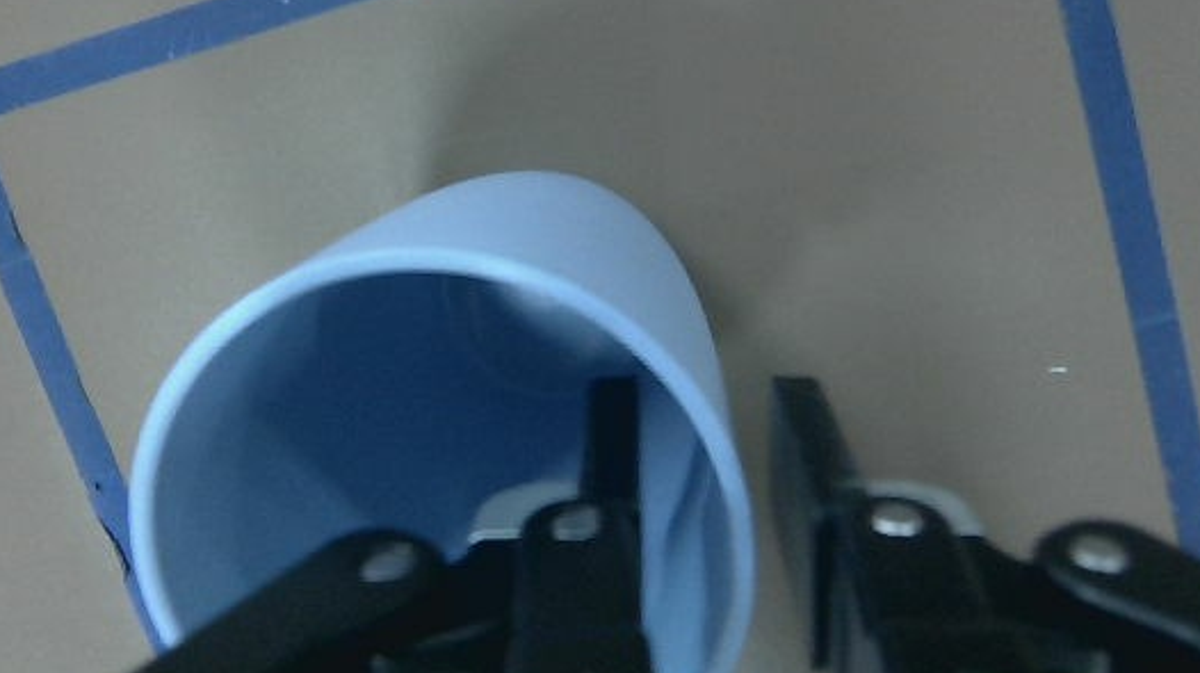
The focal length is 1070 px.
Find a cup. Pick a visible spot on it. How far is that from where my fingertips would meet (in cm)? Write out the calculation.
Where the fingertips would meet: pixel (709, 442), depth ≈ 15.9 cm
Cup: pixel (398, 386), depth ≈ 21.3 cm
Ahead = object depth − fingertip depth = 21.3 − 15.9 = 5.4 cm
Right of the fingertips ≈ -5.8 cm
Down from the fingertips ≈ 0.2 cm
Straight-line distance = √(ahead² + right² + down²) = √(5.4² + (-5.8)² + 0.2²) = 7.9 cm
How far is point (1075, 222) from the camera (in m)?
0.225
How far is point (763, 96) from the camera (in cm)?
22.4
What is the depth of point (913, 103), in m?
0.222
